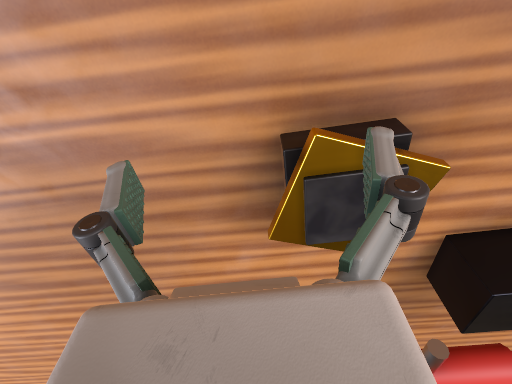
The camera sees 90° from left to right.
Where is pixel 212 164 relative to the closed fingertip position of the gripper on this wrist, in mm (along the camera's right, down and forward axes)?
(-36, -7, 87)

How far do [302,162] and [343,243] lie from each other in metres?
0.102

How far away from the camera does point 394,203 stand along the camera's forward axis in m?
0.096

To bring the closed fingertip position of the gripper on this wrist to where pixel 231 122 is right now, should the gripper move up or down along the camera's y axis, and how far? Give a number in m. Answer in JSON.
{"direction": "up", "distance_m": 0.040}

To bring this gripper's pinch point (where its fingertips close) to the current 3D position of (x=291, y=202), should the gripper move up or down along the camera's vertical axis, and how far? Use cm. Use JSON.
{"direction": "down", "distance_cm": 2.7}

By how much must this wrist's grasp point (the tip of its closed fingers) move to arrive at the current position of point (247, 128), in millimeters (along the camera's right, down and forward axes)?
(-2, -36, 65)

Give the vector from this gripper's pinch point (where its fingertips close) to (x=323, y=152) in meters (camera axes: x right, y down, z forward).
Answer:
(0.052, -0.009, 0.022)

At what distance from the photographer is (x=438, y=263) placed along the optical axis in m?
0.336

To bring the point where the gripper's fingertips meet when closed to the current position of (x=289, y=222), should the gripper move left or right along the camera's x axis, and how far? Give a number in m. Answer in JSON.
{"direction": "right", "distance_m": 0.034}

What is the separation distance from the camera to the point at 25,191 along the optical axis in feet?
0.853

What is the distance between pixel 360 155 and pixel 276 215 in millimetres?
84

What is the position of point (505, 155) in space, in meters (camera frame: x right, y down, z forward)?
(0.238, -0.035, 0.245)

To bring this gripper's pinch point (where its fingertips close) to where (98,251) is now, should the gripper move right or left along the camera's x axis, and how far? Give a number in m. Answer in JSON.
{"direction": "left", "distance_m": 0.061}

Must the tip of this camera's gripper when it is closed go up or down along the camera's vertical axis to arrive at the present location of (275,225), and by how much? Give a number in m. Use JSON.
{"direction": "down", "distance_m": 0.048}

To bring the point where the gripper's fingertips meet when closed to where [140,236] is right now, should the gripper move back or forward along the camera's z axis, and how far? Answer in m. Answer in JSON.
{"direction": "back", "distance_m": 0.027}

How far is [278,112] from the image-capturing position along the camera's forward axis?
214 millimetres

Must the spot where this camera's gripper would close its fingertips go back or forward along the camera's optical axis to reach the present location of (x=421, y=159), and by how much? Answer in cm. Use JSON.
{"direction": "forward", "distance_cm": 2.8}

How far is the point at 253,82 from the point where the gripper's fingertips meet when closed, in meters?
0.078

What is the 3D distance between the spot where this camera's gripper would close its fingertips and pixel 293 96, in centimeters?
8.3
